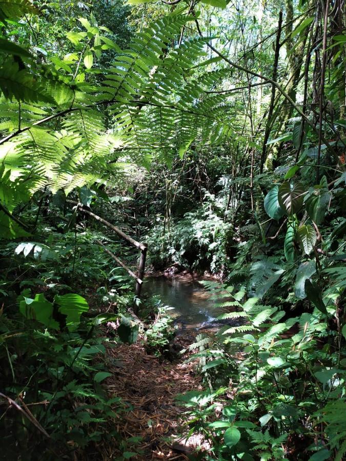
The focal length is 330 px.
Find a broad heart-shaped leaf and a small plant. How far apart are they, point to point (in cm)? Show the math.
Broad heart-shaped leaf: at (289, 241), depth ≈ 257.3 cm
Small plant: at (160, 329), depth ≈ 463.4 cm
Difference across the image ≈ 170.7 cm
Depth difference = 463.4 - 257.3 = 206.1 cm
Straight-line distance = √(difference across the image² + depth difference²) = √(170.7² + 206.1²) = 267.6 cm
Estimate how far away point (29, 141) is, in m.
1.810
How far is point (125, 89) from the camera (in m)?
1.888
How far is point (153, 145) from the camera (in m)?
2.064
